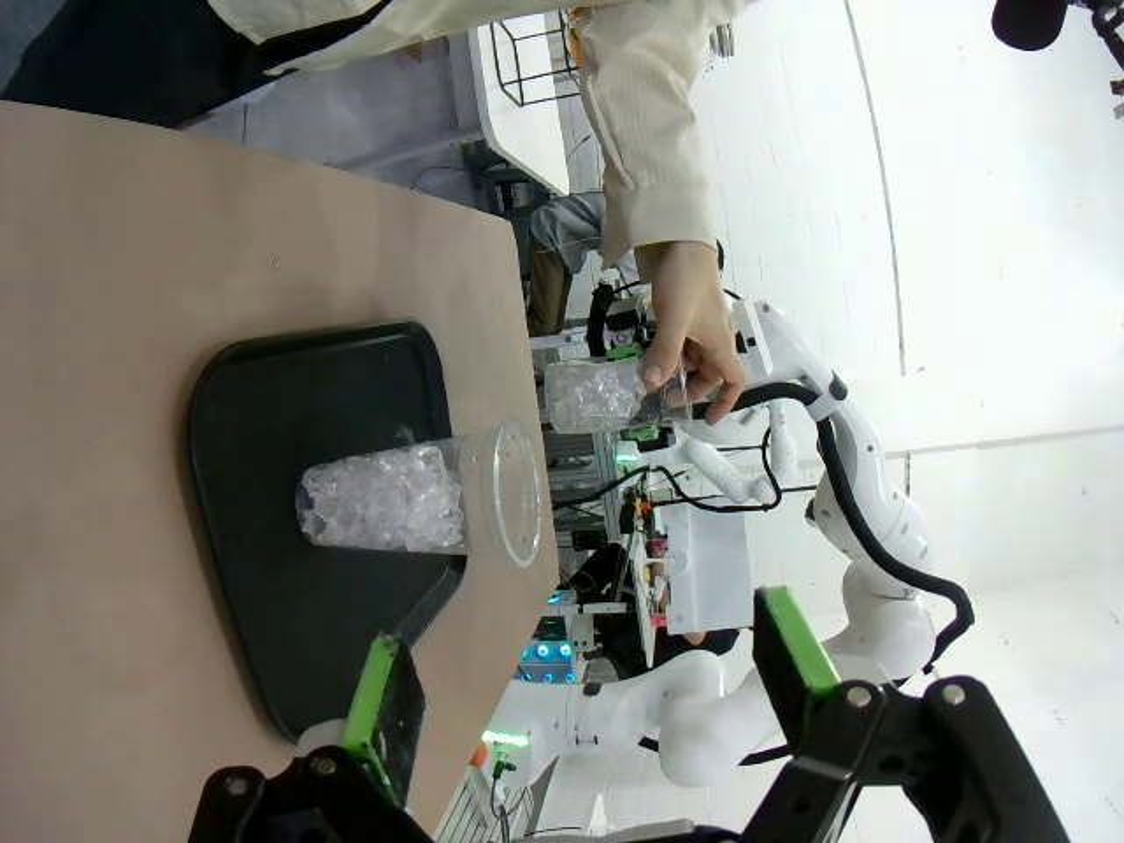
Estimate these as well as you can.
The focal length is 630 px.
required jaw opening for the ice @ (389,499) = 60 mm
